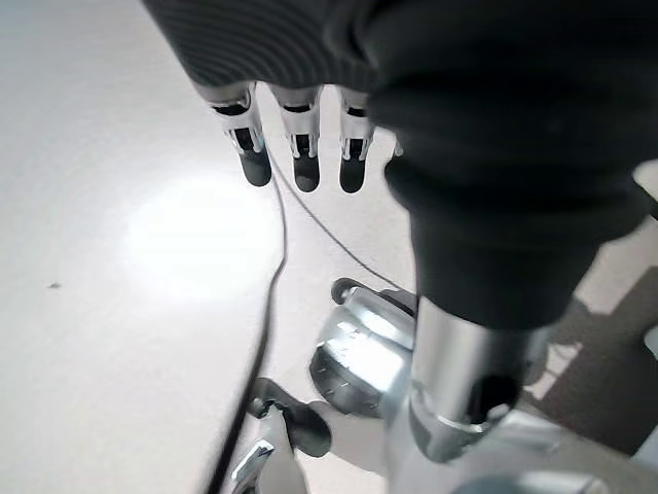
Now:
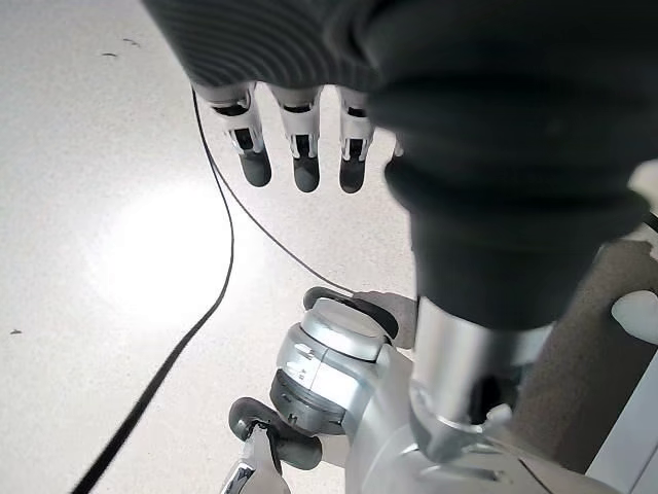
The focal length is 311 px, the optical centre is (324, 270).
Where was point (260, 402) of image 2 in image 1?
[276, 384]
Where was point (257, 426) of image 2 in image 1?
[273, 406]
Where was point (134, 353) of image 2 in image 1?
[162, 320]
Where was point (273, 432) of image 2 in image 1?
[289, 415]
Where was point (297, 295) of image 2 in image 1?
[325, 284]
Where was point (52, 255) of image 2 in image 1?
[97, 218]
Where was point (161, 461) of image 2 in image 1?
[176, 428]
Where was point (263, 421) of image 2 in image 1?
[279, 402]
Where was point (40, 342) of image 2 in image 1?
[75, 299]
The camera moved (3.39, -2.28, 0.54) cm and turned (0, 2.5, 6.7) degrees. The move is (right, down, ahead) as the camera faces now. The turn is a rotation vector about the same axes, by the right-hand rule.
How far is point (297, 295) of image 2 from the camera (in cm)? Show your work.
In image 1: (325, 284)
Lens distortion: small
Without the rotation = (325, 284) rotated by (0, -2.5, -6.7) degrees = (313, 285)
Shift in x = 313 - 297 = 16 px
Pixels from centre = 313 - 324 = -11 px
Depth = (focal length * move right - pixels from centre * move ahead) / shift = (311 * 3.39 - (-11) * 0.54) / 16 = (1054.29 - (-5.94)) / 16 = 1060.23 / 16 = 66.3 cm
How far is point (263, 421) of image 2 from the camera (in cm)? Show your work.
In image 1: (279, 402)
Lens distortion: small
Without the rotation = (279, 402) rotated by (0, -2.5, -6.7) degrees = (281, 408)
Shift in x = 281 - 263 = 18 px
Pixels from centre = 281 - 324 = -43 px
Depth = (focal length * move right - pixels from centre * move ahead) / shift = (311 * 3.39 - (-43) * 0.54) / 18 = (1054.29 - (-23.22)) / 18 = 1077.51 / 18 = 59.9 cm
